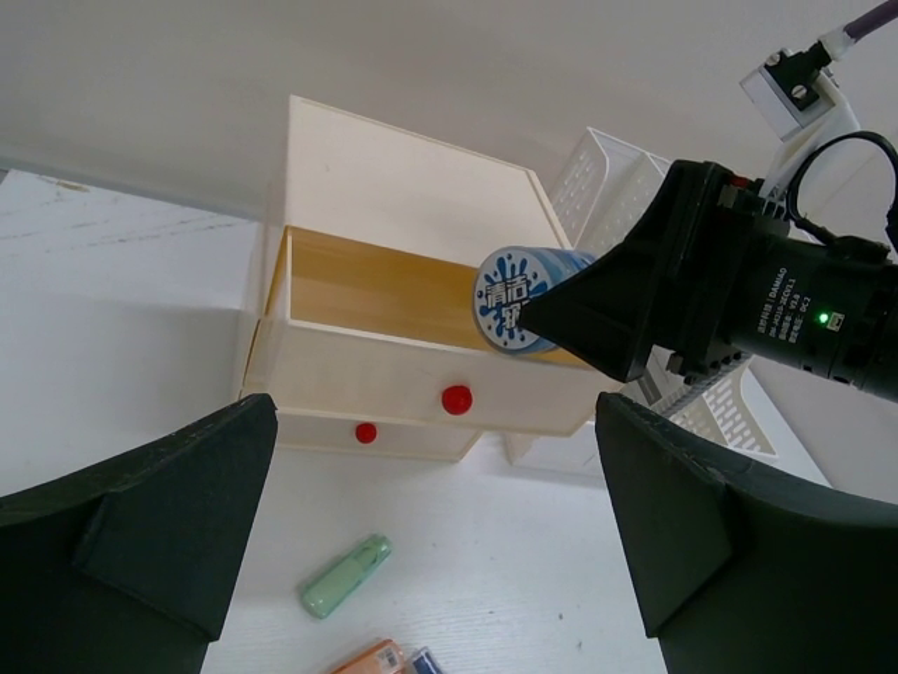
From the camera's view, which way would the pale green tube have to be slid to move it toward the gripper, left or right?
Right.
Swiping the pale green tube away from the gripper: left or right, from the camera's view?
Left.
